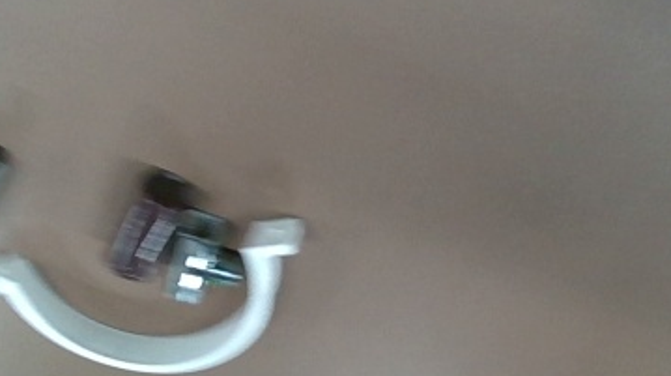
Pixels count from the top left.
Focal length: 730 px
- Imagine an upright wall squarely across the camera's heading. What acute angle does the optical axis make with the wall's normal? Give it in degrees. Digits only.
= 56
